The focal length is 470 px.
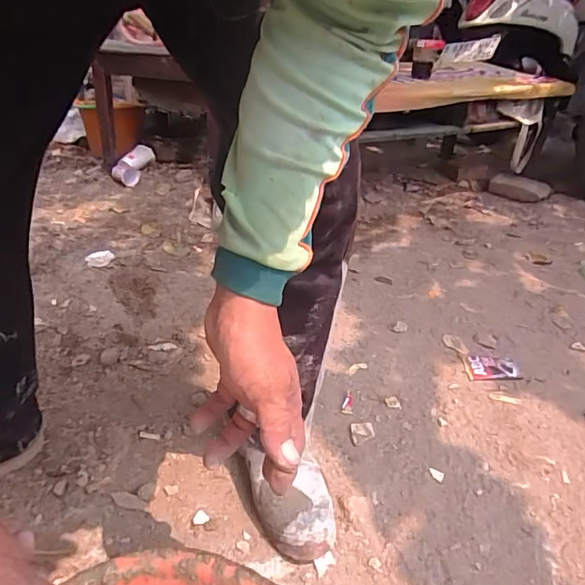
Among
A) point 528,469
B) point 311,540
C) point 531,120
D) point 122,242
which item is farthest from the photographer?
point 531,120

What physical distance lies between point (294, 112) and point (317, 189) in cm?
5.8

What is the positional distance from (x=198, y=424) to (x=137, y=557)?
0.445ft

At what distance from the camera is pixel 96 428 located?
30.16 inches

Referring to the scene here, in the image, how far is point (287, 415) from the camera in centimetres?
33.6

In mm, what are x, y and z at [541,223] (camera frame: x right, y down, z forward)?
(868, -241, 1641)

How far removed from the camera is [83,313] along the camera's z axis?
1060 mm

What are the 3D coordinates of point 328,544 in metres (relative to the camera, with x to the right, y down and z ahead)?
(0.046, 0.321, 0.598)

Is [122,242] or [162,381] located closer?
[162,381]

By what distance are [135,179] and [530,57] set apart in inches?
72.79

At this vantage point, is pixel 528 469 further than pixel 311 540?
Yes

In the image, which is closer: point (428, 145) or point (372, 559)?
point (372, 559)

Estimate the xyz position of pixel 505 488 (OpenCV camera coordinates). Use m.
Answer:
(0.327, 0.300, 0.722)

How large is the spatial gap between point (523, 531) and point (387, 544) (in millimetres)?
203

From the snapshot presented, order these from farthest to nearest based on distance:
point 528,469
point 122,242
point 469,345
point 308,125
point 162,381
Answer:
1. point 122,242
2. point 469,345
3. point 162,381
4. point 528,469
5. point 308,125

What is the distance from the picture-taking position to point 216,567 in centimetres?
41.0

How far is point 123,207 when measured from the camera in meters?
1.558

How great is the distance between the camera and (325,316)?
0.545 m

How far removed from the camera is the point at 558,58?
7.324ft

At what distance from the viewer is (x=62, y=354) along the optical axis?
0.941 m

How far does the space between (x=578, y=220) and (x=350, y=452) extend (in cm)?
135.0

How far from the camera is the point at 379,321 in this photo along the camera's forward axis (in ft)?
3.594
